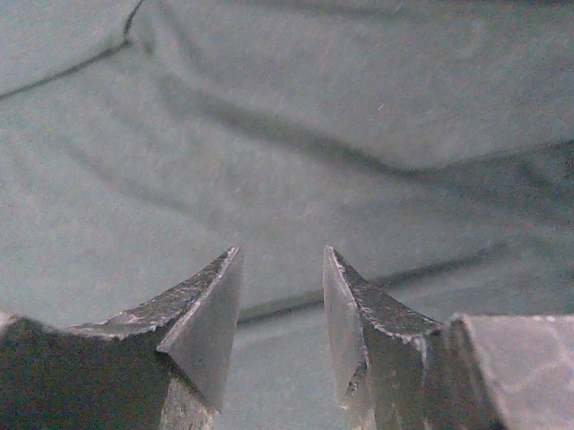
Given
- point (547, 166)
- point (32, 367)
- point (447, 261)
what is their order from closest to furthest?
point (32, 367) < point (547, 166) < point (447, 261)

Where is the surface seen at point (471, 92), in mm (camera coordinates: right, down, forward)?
(89, -61, 176)

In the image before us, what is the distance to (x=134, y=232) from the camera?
24.8cm

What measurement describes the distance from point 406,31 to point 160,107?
0.147m

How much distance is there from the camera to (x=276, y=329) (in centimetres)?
24.6

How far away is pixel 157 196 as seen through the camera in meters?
0.235

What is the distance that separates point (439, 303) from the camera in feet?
0.699

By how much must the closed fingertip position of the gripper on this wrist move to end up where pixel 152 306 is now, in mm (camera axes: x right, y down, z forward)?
(-30, 5, -63)

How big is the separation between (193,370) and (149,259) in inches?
7.44

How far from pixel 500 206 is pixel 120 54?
23.7 cm

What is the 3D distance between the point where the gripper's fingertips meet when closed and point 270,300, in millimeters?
100

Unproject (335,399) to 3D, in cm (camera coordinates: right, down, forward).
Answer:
(3.0, 13.5, 25.3)

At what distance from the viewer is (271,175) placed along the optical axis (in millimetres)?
212

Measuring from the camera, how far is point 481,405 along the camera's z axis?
0.099 feet

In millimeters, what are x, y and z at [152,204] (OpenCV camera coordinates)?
(-96, -6, 238)

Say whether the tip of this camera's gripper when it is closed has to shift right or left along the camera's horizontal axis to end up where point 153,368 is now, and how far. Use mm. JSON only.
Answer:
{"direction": "left", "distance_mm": 19}

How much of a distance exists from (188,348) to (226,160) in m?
0.152

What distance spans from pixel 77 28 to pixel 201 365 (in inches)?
8.91

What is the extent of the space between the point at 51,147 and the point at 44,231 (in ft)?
0.226

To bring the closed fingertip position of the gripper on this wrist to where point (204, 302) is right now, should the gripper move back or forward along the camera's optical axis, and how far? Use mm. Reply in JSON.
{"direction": "back", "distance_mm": 58}

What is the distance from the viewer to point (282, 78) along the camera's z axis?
0.638ft

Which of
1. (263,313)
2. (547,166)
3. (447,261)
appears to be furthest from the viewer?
(263,313)

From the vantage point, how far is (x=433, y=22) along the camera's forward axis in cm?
17.0

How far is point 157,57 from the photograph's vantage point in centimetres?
20.7

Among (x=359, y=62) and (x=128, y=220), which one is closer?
(x=359, y=62)

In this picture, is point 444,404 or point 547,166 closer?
point 444,404

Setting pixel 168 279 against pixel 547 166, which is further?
pixel 168 279
